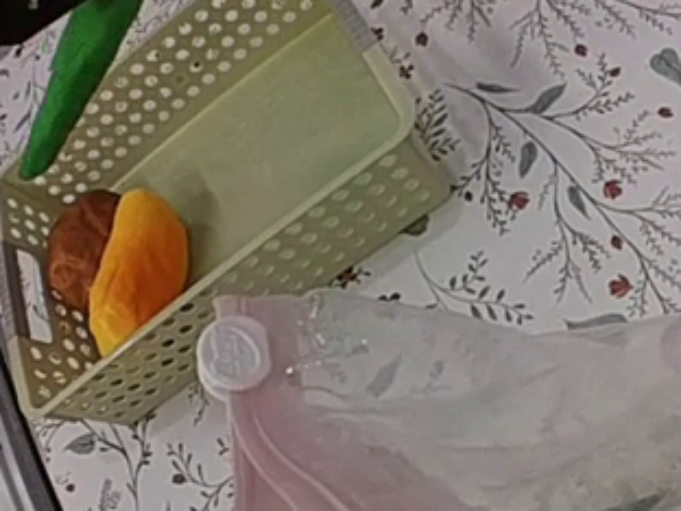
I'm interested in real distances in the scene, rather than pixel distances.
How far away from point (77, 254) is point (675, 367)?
37.8cm

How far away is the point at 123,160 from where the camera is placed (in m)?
0.559

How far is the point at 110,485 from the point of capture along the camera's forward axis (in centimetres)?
47.5

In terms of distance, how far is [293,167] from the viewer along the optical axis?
0.489m

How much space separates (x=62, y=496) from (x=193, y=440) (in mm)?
129

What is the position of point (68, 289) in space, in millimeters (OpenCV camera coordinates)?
(-186, 22, 487)

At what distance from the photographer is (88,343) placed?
0.498 m

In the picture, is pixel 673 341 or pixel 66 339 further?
pixel 66 339

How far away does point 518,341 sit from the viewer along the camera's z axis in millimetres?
372

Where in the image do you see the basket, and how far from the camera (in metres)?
(269,129), 0.511 metres

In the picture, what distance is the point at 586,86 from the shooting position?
16.15 inches

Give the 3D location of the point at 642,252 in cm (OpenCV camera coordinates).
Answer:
(15.5, -0.2, 36.0)

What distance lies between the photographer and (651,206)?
366mm

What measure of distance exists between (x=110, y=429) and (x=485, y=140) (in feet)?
1.034

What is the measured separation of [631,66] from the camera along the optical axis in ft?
1.314

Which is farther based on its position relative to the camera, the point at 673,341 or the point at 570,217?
the point at 570,217

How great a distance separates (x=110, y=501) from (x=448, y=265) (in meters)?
0.277

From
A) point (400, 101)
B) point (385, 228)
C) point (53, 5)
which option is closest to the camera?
point (53, 5)
